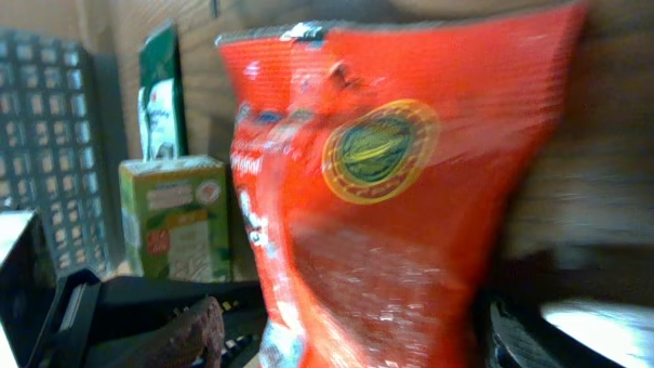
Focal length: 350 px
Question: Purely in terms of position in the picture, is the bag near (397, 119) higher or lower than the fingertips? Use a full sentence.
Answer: In the picture, the bag near (397, 119) appears higher than the fingertips.

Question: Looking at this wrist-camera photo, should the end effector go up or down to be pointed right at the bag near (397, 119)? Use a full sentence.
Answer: In the camera picture, the jaws need to travel toward the bag near (397, 119) by going up.

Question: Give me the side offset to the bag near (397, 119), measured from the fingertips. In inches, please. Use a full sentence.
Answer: To be in line with the bag near (397, 119), the fingertips should slide 0.6 inches right.

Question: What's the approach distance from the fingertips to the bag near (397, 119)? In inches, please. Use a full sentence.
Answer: To be level with the bag near (397, 119), the gripper must still advance 0.9 inches.

